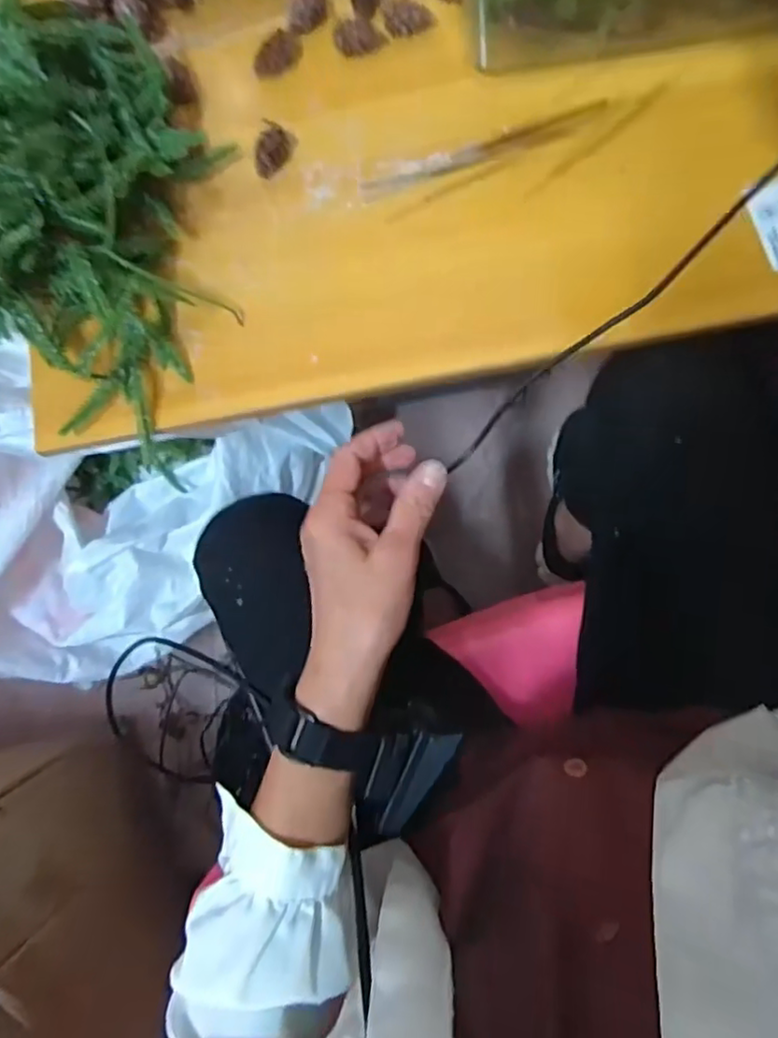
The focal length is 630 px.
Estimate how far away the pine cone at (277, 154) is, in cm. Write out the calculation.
Opposite edges: (268, 122), (268, 179)
Actual size ≈ 4.1 cm
Size in pixels = 179 - 122 = 57 px
Depth = focal length × actual size / size in pixels = 630 × 4.1 / 57 = 45.3 cm
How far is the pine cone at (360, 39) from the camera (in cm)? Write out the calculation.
Opposite edges: (333, 37), (385, 37)
Actual size ≈ 3.8 cm
Size in pixels = 385 - 333 = 52 px
Depth = focal length × actual size / size in pixels = 630 × 3.8 / 52 = 46.0 cm
